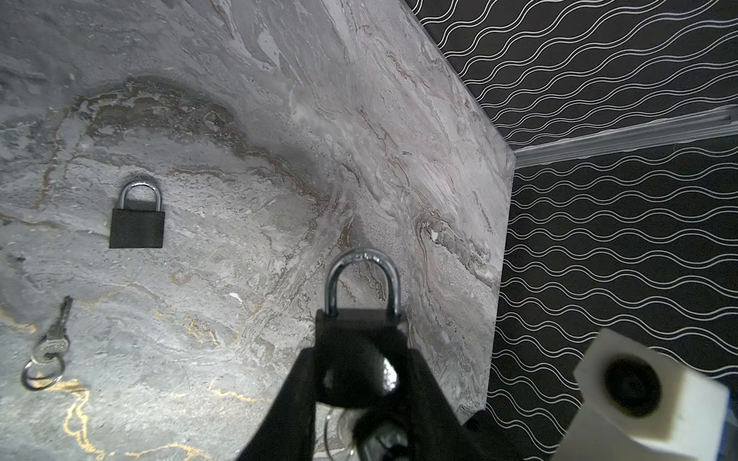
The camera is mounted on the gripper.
**To turn away from the dark padlock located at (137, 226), should the wrist camera pan left or right?**
right

**If someone who confuses left with right were asked to point at the object on the right here, which would they point at, the silver shackle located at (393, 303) or the dark padlock?**
the dark padlock

**Suppose someone at the camera is told the silver shackle is rightward of the key located at (55, 343). Were they told the truth?**
yes

**Moving your eyes downward from the top of the picture, which do you hit first: the silver shackle or the dark padlock?**
the dark padlock

